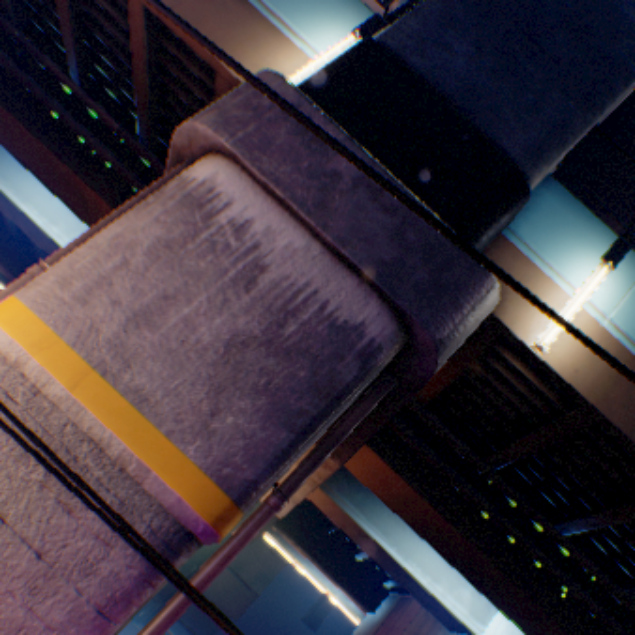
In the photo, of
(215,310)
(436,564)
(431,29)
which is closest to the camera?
(215,310)

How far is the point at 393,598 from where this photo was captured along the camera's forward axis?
23836 millimetres

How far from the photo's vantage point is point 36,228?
698 inches

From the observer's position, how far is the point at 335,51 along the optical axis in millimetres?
9275

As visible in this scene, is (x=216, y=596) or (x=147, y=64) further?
(x=216, y=596)

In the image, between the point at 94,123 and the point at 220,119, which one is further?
the point at 94,123

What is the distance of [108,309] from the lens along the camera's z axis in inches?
256

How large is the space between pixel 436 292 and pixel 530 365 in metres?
2.67

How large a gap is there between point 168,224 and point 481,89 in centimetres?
484

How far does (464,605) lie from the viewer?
583 inches

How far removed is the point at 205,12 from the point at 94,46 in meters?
3.36

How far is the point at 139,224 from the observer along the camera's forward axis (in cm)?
700

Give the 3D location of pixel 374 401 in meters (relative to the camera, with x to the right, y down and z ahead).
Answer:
(0.75, 1.09, 7.49)

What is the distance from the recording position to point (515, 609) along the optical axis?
431 inches

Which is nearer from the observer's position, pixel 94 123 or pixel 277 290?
pixel 277 290

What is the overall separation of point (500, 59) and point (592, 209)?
57.0ft

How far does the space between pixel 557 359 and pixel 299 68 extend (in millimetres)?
5543

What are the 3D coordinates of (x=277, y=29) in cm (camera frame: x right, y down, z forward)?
(-52, -411, 944)

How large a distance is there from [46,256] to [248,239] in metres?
24.1

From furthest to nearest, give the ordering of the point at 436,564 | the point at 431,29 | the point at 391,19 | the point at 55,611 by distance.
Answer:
the point at 436,564, the point at 391,19, the point at 431,29, the point at 55,611

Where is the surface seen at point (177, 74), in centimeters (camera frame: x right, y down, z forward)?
(-216, -379, 1042)

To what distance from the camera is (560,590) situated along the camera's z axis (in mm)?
10067

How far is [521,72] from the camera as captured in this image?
901 cm
